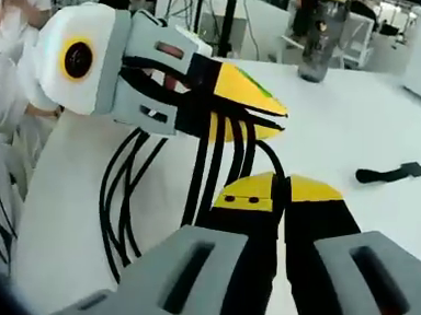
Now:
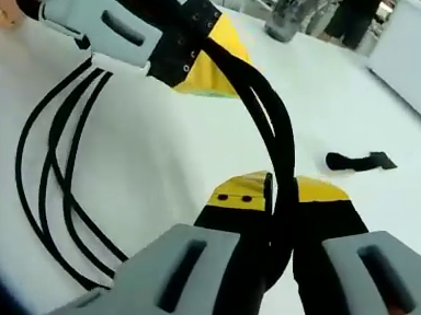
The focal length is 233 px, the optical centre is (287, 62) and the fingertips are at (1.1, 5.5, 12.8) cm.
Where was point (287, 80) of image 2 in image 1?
[321, 115]
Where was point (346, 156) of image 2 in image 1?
[377, 171]
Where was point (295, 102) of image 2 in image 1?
[329, 132]
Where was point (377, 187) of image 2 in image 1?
[408, 194]
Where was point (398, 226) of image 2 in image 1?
out of view
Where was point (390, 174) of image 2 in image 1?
out of view
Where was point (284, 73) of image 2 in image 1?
[318, 110]
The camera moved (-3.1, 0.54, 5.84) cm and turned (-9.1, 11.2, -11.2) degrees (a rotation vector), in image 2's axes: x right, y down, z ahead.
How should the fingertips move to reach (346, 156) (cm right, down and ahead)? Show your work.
In image 1: (377, 171)
Lens distortion: too large to triangulate
Estimated depth ≈ 25.3 cm
Right of the camera ≈ 7.1 cm
Down from the camera ≈ 11.2 cm
Offset = (right, down, depth) - fingertips = (7.1, 11.2, 25.3) - (1.1, 5.5, 12.8) = (6.0, 5.7, 12.5) cm
Is that point where the fingertips would close? no
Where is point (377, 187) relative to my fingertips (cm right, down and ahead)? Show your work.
In image 1: (408, 194)
Lens distortion: too large to triangulate
Estimated depth ≈ 22.5 cm
Right of the camera ≈ 10.4 cm
Down from the camera ≈ 14.4 cm
Offset = (right, down, depth) - fingertips = (10.4, 14.4, 22.5) - (1.1, 5.5, 12.8) = (9.3, 8.9, 9.7) cm
Is that point where the fingertips would close? no
